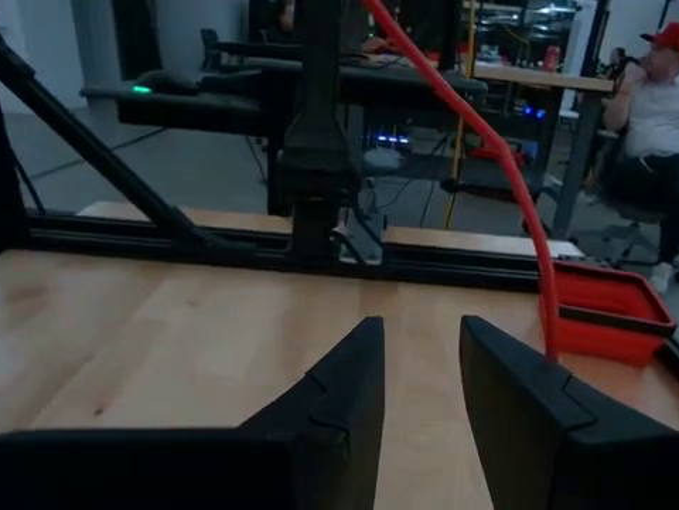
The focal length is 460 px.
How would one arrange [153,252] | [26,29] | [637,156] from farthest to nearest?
[26,29] > [637,156] > [153,252]

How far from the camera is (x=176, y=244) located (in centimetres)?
55.3

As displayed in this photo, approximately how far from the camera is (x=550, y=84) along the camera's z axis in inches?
79.92

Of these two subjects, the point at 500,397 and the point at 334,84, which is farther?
the point at 334,84

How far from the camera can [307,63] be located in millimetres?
466

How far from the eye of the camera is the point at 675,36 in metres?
1.940

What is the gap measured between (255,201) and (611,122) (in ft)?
6.547

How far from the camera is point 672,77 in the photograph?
199.7 cm

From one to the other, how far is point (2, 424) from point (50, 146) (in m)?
3.924

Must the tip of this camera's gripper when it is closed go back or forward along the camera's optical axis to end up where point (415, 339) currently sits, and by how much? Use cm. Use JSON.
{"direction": "forward", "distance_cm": 32.4}

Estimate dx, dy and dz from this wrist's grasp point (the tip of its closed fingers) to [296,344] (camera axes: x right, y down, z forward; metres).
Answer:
(-0.058, 0.062, 0.308)

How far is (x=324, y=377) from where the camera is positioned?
7.1cm

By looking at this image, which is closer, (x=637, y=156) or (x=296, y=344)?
(x=296, y=344)

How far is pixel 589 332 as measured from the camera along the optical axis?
1.325ft

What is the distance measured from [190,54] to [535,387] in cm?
555.1

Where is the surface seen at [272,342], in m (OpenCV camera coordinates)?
(-0.059, 0.078, 0.419)

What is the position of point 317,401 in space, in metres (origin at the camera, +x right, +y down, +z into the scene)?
(-0.003, 0.020, 0.064)

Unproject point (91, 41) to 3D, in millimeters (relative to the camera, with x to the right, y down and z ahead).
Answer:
(-2377, -2049, 4599)

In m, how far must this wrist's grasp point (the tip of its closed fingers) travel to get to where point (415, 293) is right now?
0.410

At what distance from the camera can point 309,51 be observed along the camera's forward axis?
0.462 meters

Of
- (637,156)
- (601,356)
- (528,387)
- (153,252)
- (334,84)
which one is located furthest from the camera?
(637,156)

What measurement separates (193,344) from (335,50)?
0.313 meters

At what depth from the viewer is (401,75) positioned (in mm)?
851

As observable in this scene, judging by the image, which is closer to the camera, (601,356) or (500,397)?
(500,397)

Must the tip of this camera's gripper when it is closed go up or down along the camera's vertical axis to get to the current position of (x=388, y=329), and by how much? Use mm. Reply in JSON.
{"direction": "down", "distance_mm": 54}

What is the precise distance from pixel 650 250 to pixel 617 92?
1038 millimetres

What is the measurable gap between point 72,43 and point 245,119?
4.607m
